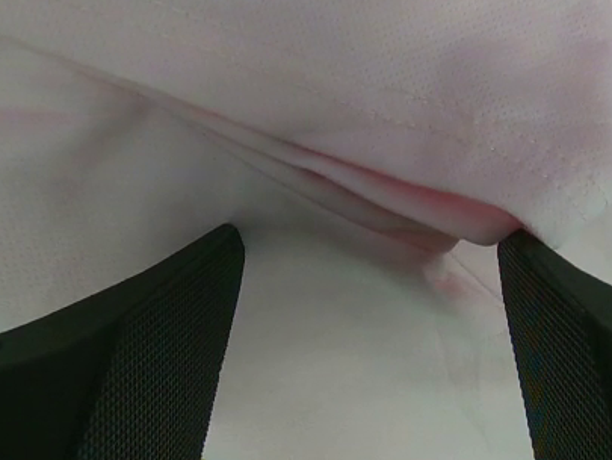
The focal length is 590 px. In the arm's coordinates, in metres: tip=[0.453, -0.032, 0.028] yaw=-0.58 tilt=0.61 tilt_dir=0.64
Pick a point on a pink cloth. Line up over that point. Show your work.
Pink cloth: pixel (402, 65)
Spot straight below the gripper: (362, 232)
Error right in the picture ≈ 0.010 m
Error up in the picture ≈ 0.043 m
Picture right, in the arm's axes = (cos(yaw), sin(yaw)) = (cos(-0.58), sin(-0.58)) = (0.836, -0.548)
Picture up, in the arm's axes = (-sin(yaw), cos(yaw)) = (0.548, 0.836)
Move = error right × picture right + error up × picture up = 0.010 × (0.836, -0.548) + 0.043 × (0.548, 0.836) = (0.032, 0.030) m
Target = tip + move = (0.453, -0.032) + (0.032, 0.030) = (0.485, -0.002) m
Length of the move = √(0.032² + 0.030²) = 0.044 m
Lined up before moving (within 0.02 m)? 0.044 ≥ 0.02, so no
